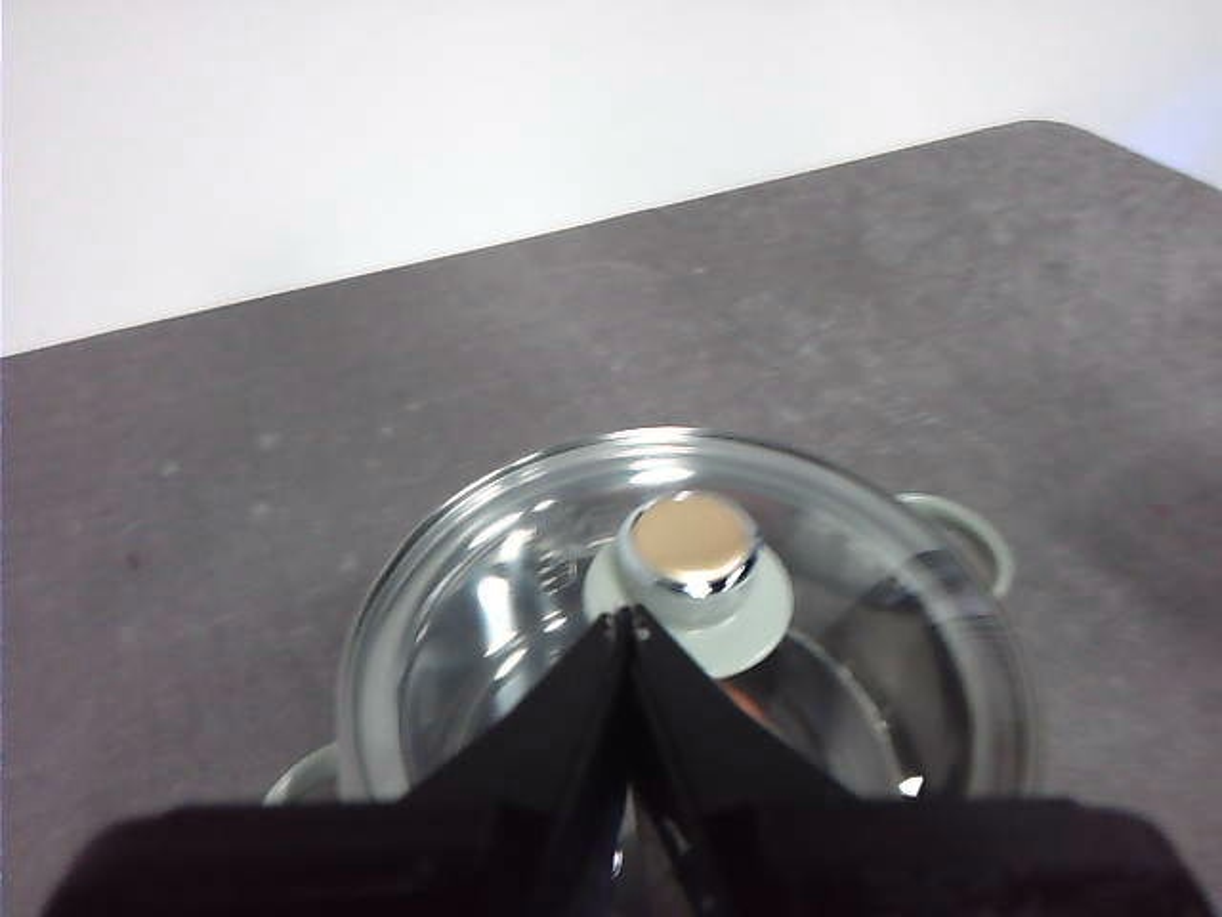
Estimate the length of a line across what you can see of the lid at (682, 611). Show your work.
Real size ≈ 24.5 cm
Edge pixels: (360, 614), (996, 609)
Apparent size = √((996 − 360)² + (614 − 609)²) = 636 px
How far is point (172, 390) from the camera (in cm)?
65.7
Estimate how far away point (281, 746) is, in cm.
43.9
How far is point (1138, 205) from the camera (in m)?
0.876
